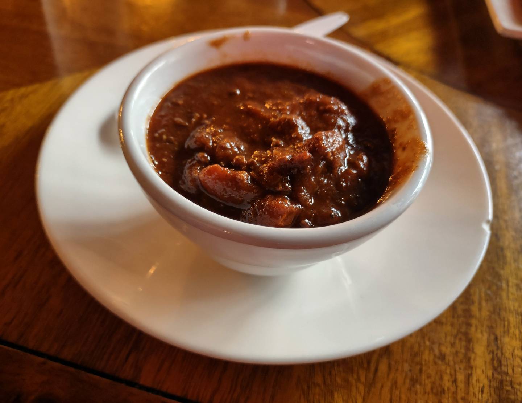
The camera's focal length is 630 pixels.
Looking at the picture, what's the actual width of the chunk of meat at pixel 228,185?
around 11 mm
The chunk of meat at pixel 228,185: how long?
around 21 mm
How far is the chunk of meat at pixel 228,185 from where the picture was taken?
around 205 mm
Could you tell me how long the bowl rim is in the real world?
around 92 mm
